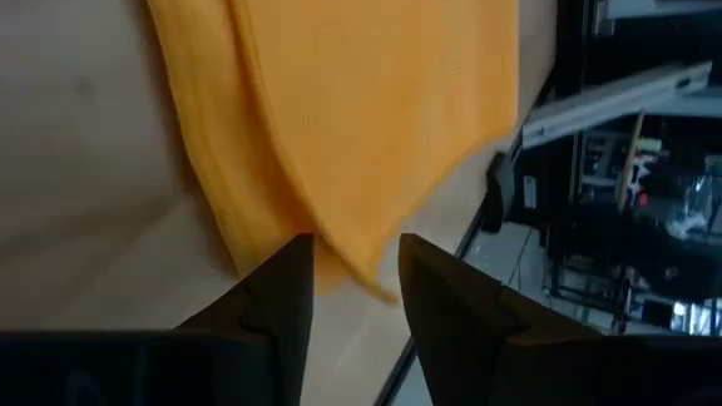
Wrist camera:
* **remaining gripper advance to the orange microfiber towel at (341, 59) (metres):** 0.031
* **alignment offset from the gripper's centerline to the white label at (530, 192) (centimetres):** 22.7 to the right, 11.2 down
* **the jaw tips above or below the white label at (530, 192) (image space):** below
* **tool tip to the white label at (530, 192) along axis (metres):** 0.340
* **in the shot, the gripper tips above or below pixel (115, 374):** above
